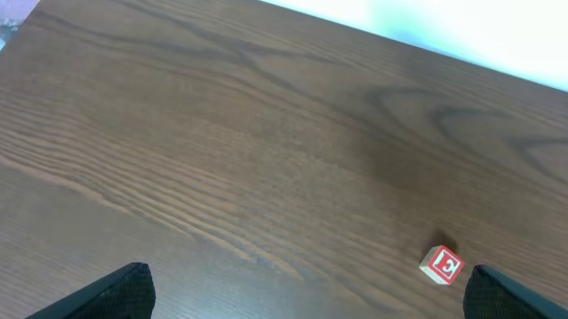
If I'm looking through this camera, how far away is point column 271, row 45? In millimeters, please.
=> Looks like 490 millimeters.
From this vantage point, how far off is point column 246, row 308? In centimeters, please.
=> Somewhere near 38 centimeters.
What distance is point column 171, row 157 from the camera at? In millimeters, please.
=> Maybe 440 millimeters.
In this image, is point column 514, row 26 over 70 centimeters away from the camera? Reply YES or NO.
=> NO
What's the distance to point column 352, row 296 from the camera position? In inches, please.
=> 15 inches, roughly.
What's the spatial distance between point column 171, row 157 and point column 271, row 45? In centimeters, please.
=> Straight line: 21 centimeters.
